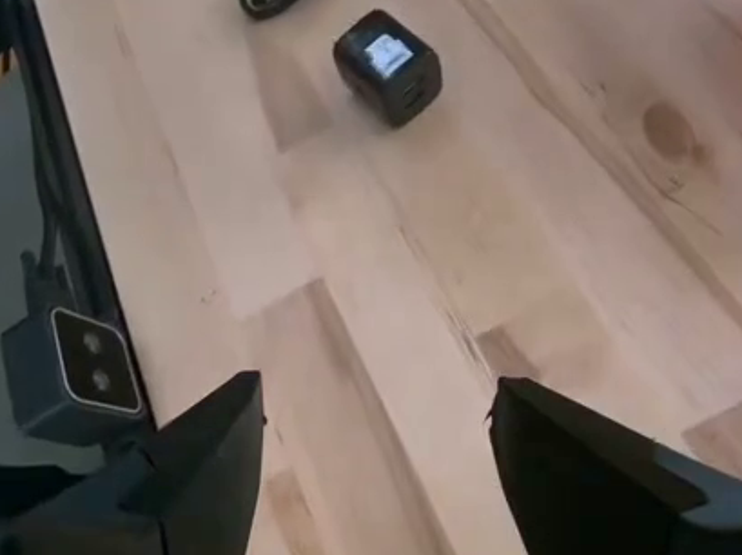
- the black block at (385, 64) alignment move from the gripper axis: 1.3cm right / 5.9cm up.
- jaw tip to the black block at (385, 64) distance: 17.7cm.
